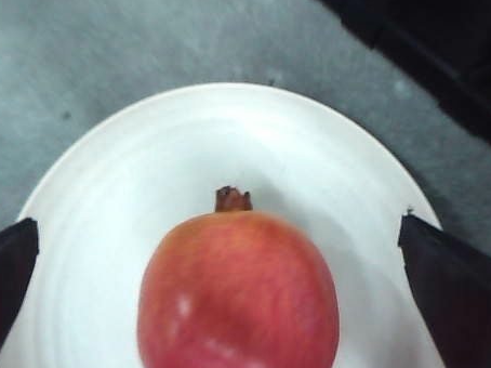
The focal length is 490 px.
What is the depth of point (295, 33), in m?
0.28
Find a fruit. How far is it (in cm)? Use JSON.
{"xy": [239, 301], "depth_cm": 15.1}
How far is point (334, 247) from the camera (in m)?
0.23
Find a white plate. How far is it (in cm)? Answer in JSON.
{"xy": [146, 171], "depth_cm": 25.5}
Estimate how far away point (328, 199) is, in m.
0.24
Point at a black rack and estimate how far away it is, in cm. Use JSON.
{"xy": [461, 11], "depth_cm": 24.6}
